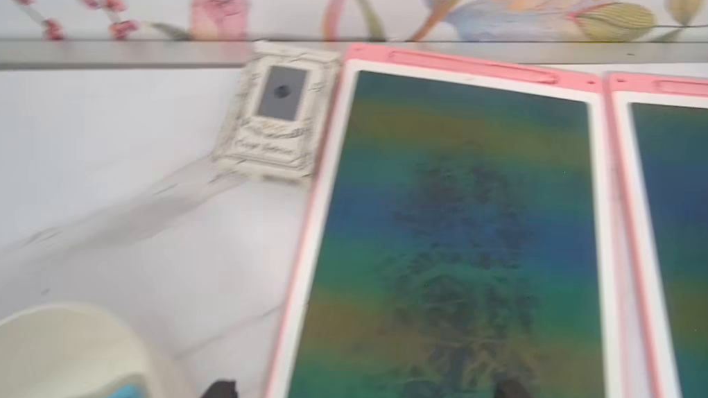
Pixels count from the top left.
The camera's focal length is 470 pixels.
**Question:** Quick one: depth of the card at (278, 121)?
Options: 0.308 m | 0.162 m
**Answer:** 0.308 m

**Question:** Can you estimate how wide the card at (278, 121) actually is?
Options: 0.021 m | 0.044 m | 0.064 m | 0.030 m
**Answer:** 0.064 m

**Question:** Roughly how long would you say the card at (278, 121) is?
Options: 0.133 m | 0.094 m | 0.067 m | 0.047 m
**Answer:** 0.094 m

